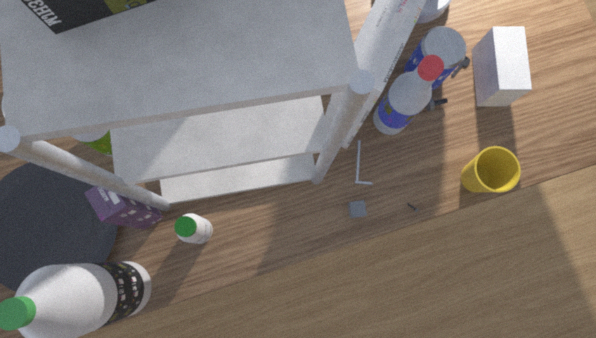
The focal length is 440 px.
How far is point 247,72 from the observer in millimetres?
334

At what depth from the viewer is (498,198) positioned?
4.604 ft

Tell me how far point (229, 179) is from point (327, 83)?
17.57 inches

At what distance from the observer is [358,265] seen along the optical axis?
134.9 cm

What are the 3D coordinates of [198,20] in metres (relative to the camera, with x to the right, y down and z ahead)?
(-0.076, -0.114, 0.341)

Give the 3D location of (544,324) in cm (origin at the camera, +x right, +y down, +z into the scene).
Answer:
(74.2, 46.9, 133.6)

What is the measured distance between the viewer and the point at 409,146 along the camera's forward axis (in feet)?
2.594

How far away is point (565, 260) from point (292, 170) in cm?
107.8

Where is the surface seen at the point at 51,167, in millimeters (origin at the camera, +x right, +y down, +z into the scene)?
(-209, -1, 377)

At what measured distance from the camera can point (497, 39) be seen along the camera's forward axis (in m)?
0.742

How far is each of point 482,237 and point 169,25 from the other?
1.279m

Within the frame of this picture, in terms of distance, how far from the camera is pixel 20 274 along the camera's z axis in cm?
71.5

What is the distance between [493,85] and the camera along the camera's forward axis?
2.446 feet

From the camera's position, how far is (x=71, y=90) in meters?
0.327

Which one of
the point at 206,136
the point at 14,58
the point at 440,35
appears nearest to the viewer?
the point at 14,58

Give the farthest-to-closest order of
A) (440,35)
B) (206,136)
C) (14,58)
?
(440,35) > (206,136) > (14,58)

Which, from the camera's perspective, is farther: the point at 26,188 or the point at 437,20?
the point at 437,20

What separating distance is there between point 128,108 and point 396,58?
31.6 centimetres

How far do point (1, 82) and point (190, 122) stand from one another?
1.541ft

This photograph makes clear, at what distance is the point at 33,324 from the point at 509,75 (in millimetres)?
745

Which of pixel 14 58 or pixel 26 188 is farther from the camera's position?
pixel 26 188

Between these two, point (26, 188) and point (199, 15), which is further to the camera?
point (26, 188)

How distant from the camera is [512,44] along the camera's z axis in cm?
74.2
